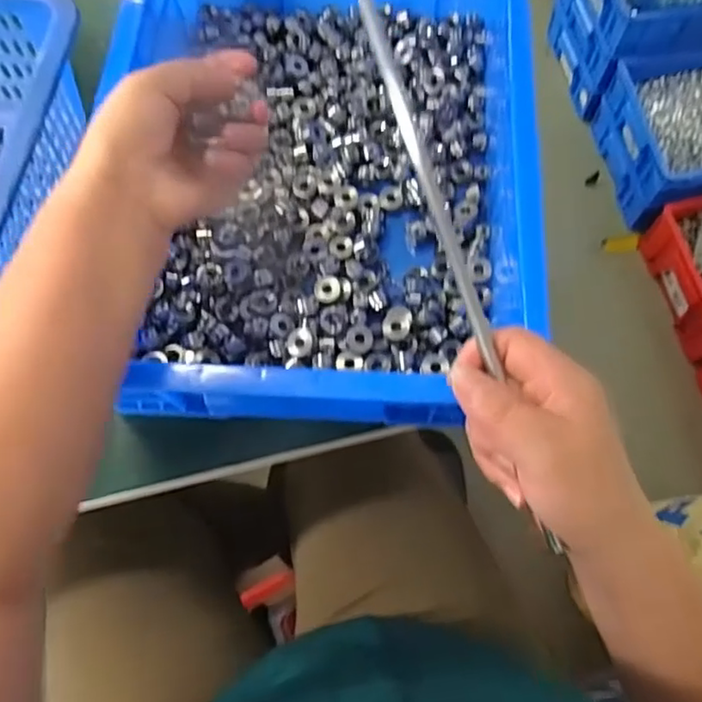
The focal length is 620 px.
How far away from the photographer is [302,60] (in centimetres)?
54.0

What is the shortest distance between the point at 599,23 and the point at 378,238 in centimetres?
117.8

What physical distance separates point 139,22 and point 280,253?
203 mm

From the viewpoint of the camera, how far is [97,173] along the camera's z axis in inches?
12.75

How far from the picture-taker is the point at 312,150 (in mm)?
512

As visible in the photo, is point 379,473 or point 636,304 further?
point 636,304

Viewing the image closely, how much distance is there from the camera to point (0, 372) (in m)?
0.30

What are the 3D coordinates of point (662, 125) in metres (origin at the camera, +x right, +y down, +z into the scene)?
(0.672, -0.486, 1.258)

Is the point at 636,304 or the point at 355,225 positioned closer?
the point at 355,225

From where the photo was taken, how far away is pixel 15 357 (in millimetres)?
298

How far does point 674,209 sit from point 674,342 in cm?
28.4

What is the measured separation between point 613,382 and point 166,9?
118.0 cm

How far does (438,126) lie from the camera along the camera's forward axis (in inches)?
20.57

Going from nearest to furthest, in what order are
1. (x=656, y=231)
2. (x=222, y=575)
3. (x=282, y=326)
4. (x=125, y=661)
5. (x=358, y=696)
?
(x=358, y=696) < (x=282, y=326) < (x=125, y=661) < (x=222, y=575) < (x=656, y=231)

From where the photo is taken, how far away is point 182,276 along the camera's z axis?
48.0 centimetres

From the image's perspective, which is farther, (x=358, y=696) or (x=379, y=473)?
(x=379, y=473)

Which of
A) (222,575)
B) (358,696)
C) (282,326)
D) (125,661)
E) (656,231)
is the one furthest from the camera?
(656,231)

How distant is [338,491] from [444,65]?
422mm

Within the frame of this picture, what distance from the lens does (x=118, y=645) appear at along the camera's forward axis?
60.7 cm

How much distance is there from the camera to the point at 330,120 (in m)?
0.52

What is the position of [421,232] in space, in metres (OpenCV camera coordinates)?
(0.058, -0.097, 0.493)

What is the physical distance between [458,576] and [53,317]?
1.380 feet

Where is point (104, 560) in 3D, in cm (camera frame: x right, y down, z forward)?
(-23.1, 19.5, 62.6)
